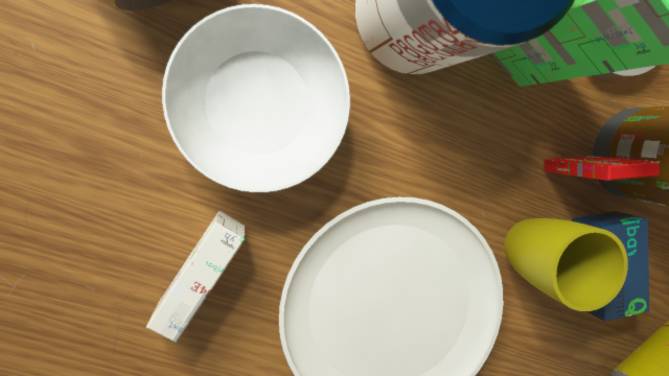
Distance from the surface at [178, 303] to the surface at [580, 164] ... 247 millimeters
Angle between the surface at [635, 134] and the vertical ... 0°
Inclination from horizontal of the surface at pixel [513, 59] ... 90°
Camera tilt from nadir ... 13°
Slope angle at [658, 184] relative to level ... 90°
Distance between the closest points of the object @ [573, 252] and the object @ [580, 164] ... 27 millimeters
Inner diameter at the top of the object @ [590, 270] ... 44 millimeters
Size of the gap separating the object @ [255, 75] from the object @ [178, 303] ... 21 millimeters
